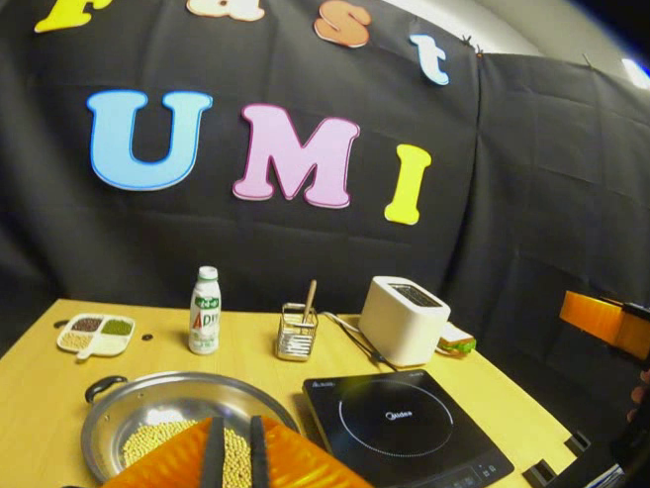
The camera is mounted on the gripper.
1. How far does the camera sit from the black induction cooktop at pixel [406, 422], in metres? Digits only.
0.434
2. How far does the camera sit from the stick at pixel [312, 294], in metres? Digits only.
0.745
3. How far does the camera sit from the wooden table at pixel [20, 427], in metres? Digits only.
0.222
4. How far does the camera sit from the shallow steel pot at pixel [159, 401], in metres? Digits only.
0.384
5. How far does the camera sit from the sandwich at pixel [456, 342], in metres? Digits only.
0.755
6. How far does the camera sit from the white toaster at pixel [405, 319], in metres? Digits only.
0.675
